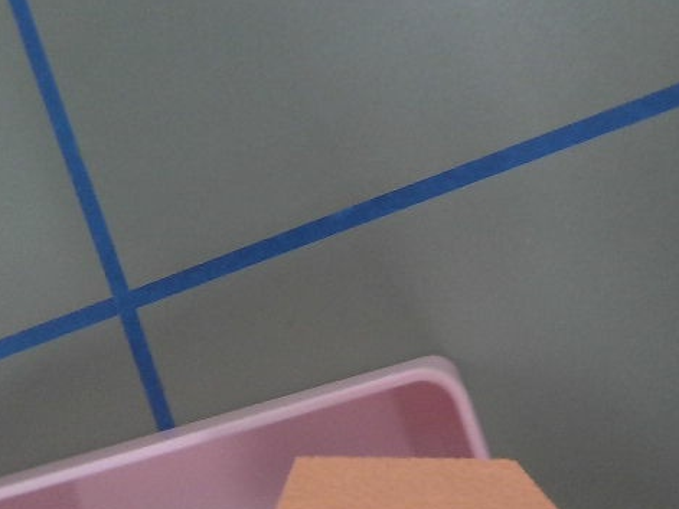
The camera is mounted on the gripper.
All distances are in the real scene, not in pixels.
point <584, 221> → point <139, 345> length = 230 mm
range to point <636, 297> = 297 mm
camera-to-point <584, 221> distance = 302 mm
